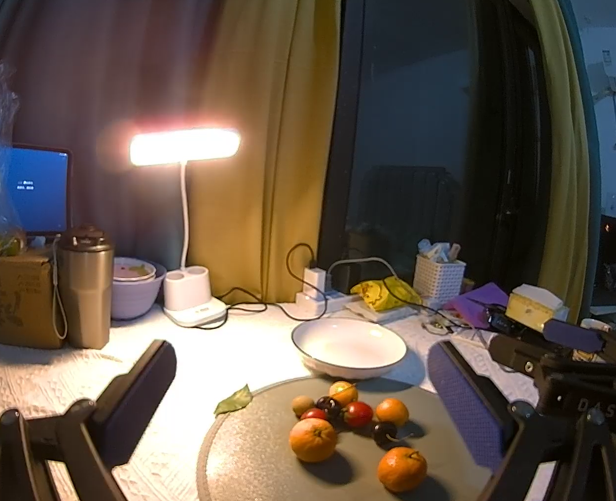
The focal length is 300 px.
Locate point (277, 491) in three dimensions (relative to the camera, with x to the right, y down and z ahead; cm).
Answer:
(-2.4, 20.2, 19.3)

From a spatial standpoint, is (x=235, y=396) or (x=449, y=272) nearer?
(x=235, y=396)

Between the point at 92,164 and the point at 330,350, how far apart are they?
0.545 m

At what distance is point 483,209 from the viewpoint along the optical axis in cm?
108.4

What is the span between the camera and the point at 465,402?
0.077 metres

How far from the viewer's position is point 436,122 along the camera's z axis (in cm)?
87.4

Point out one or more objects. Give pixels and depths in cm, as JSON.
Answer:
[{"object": "empty white bowl", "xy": [348, 347], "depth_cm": 46.2}, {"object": "lit desk lamp", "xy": [186, 150], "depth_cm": 37.3}, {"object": "round grey mat", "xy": [252, 493], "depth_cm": 18.7}]

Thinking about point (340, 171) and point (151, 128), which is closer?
point (151, 128)

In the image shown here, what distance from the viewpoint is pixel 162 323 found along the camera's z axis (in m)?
0.465

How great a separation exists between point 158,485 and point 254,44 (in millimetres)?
621

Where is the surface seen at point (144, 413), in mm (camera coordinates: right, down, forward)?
(-51, 51, 75)

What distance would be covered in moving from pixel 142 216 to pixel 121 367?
11.96 inches

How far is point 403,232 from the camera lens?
0.888 metres

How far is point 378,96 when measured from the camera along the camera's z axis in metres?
0.717

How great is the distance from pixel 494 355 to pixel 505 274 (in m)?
1.147

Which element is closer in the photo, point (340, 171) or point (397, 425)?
point (397, 425)

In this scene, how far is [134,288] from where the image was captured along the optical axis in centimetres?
41.4

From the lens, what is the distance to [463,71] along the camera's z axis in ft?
3.082
